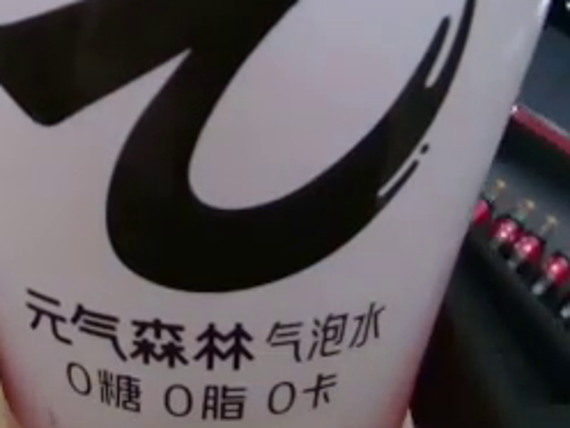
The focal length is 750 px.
- the spot at pixel <430, 54> camera range (cm): 6
- the spot at pixel <384, 107> camera distance (cm): 6
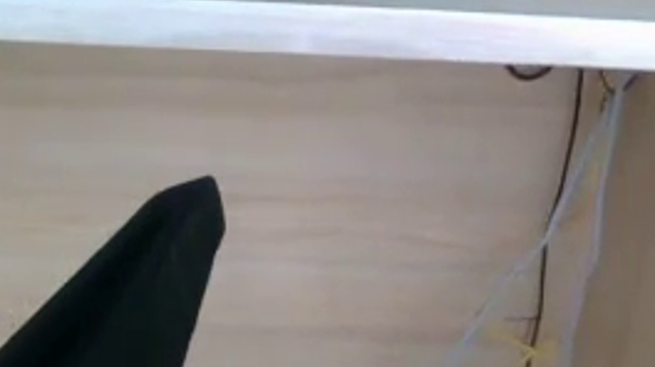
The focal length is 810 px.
- the spot at pixel <497, 3> camera range (cm): 29
- the spot at pixel <447, 90> camera distance (cm): 77
